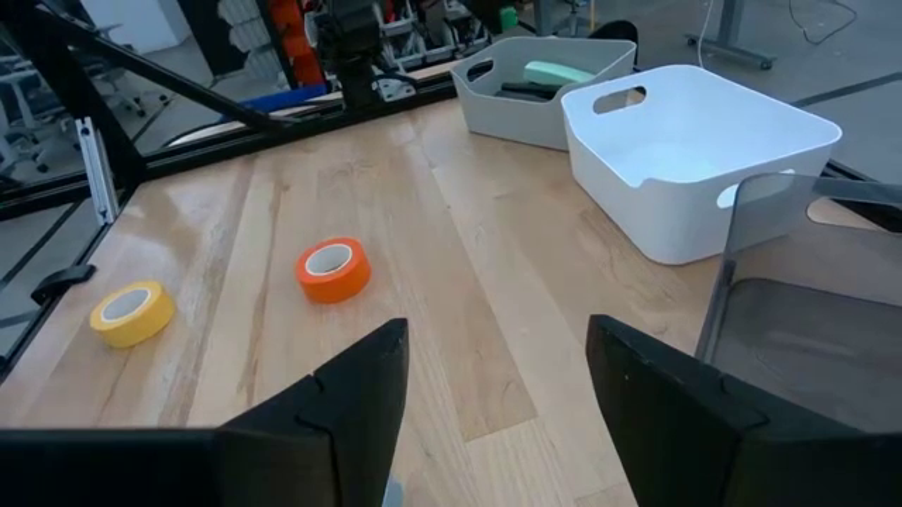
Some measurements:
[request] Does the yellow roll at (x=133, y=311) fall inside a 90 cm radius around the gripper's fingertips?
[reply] Yes.
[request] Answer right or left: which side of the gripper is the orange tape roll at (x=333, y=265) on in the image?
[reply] Left.
